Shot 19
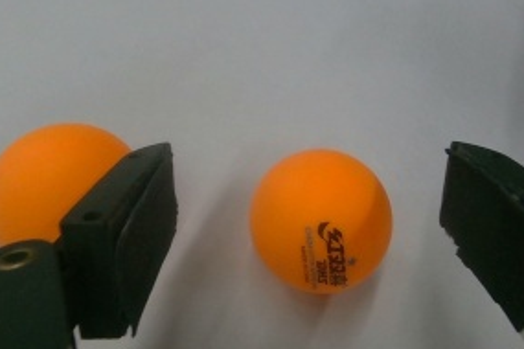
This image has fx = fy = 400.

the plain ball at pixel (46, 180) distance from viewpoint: 9 cm
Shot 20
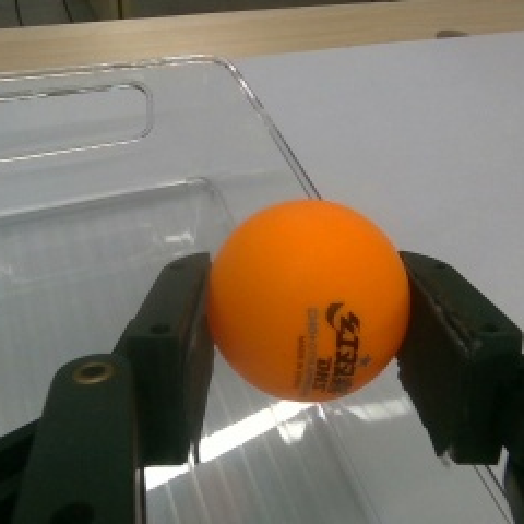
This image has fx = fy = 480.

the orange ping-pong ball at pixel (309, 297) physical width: 3 cm
